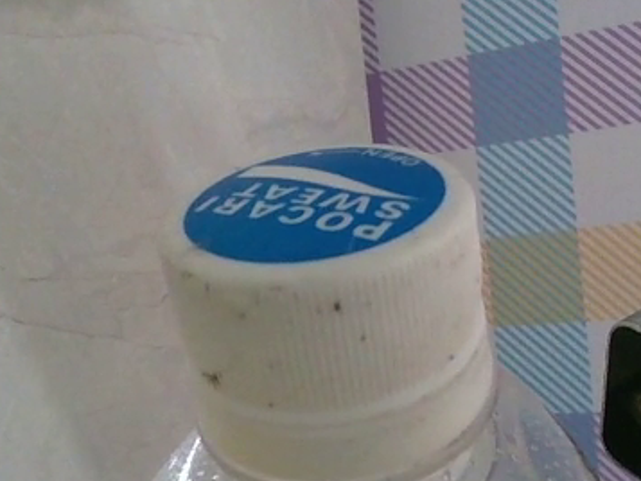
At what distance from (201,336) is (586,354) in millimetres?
628

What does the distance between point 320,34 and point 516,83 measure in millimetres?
208

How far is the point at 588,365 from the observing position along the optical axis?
638 millimetres

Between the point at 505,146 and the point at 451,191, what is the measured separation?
0.61 meters

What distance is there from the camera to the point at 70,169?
0.31 meters

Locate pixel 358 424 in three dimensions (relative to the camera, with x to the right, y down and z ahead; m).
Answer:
(0.004, 0.020, 0.075)

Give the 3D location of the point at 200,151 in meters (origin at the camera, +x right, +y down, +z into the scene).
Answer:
(-0.065, -0.048, 0.400)

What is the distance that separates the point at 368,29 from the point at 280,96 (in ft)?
0.87

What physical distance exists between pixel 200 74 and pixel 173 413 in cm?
18.6

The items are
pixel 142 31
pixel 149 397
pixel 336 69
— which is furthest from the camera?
pixel 336 69

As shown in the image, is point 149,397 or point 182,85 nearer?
point 149,397

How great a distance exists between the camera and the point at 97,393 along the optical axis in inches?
12.23

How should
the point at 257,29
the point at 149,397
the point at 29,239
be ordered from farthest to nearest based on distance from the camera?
1. the point at 257,29
2. the point at 149,397
3. the point at 29,239

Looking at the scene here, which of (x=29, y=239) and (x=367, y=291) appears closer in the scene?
(x=367, y=291)

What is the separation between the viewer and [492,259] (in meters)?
0.67

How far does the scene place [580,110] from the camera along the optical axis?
2.083 ft

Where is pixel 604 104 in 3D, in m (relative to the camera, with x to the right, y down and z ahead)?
(0.257, -0.123, 0.626)

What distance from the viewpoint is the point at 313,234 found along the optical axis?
7.5 cm

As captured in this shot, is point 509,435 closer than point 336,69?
Yes

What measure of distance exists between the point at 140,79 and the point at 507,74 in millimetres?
407

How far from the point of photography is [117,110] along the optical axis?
34.4 centimetres

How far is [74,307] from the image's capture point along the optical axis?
306 millimetres

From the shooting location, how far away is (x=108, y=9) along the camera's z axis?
347 mm
